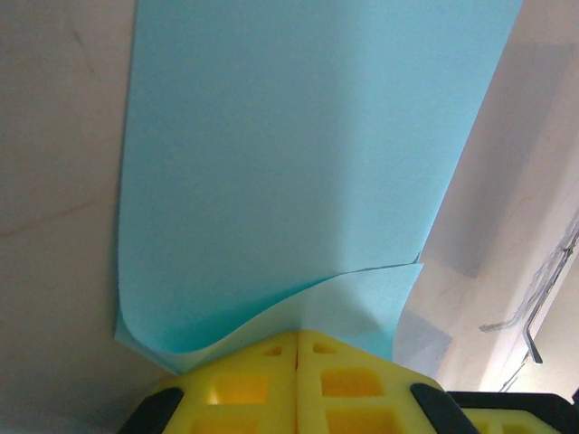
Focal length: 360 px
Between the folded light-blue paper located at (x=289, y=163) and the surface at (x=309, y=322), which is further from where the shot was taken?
The surface at (x=309, y=322).

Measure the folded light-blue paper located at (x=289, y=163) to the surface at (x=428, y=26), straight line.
47 mm.

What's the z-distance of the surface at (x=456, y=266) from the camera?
160 mm.

